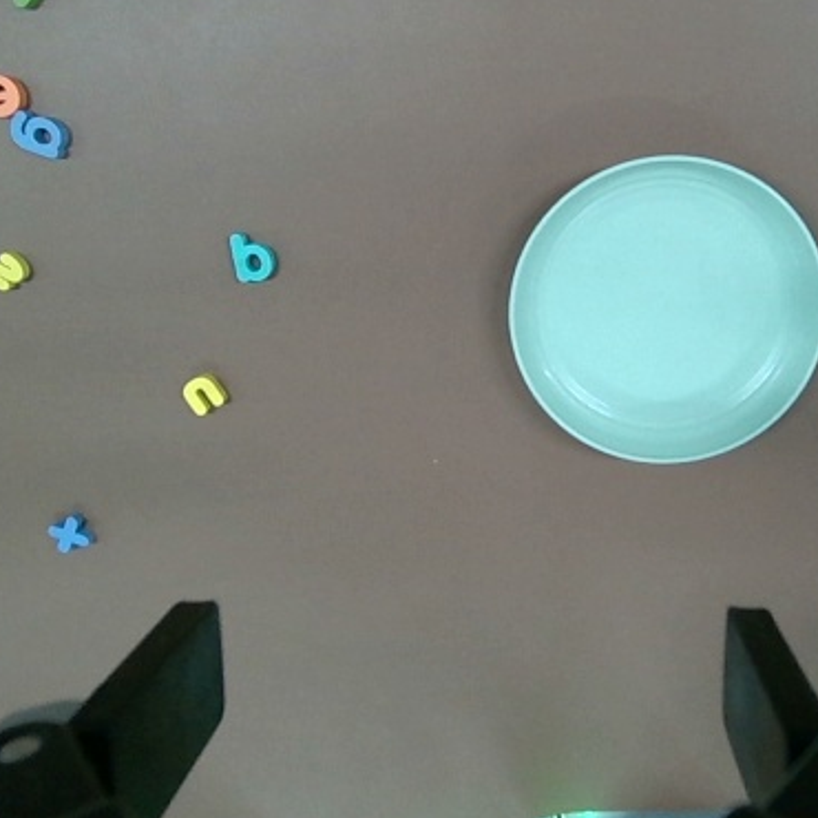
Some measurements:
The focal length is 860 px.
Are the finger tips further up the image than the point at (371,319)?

No.

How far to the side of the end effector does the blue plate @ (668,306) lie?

Right by 99 millimeters.

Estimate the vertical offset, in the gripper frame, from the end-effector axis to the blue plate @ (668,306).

Up by 20 millimeters.

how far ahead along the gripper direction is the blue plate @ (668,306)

393 millimeters.

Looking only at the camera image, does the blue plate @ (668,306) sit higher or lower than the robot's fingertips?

Higher.

